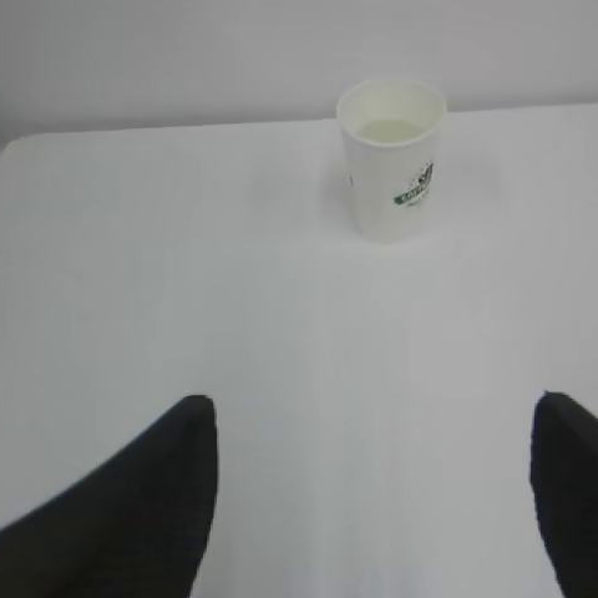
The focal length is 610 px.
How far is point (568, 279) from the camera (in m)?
0.48
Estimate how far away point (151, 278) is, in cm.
50.4
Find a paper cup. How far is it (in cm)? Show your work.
Pixel: (389, 118)
Opposite edges: (391, 80), (391, 242)
Span in pixels = 242 - 80 = 162 px
Actual span ≈ 12.8 cm
Distance = focal length × actual span / span in pixels = 610 × 12.8 / 162 = 48.2 cm
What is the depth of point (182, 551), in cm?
9.2
